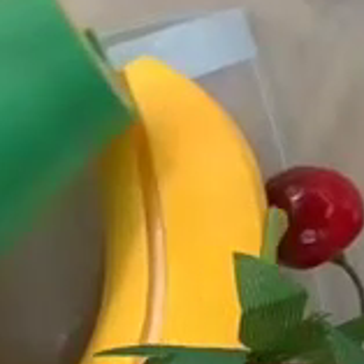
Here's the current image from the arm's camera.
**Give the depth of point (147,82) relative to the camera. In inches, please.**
Roughly 6.0 in.

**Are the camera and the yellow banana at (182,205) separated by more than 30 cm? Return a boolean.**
False

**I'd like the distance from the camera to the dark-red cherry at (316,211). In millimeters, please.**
Roughly 168 mm.

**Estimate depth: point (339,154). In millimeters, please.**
Roughly 191 mm.

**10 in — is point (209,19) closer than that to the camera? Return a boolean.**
True

